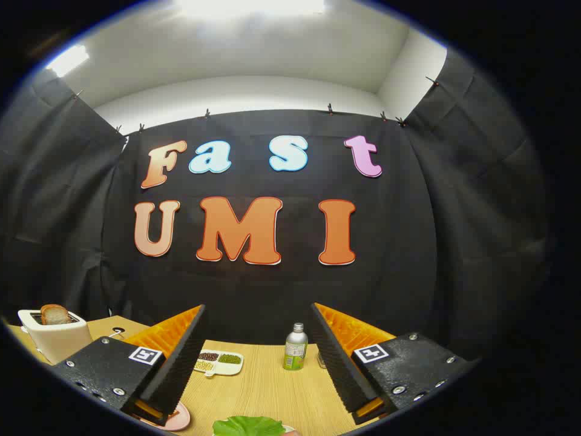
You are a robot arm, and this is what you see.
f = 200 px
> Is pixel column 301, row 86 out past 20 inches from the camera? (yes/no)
Yes.
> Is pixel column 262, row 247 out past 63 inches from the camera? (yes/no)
No.
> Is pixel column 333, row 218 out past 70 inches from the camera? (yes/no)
No.
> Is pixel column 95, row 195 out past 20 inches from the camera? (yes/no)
Yes.
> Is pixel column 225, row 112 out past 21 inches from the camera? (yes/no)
Yes.
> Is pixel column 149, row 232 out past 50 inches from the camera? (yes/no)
No.
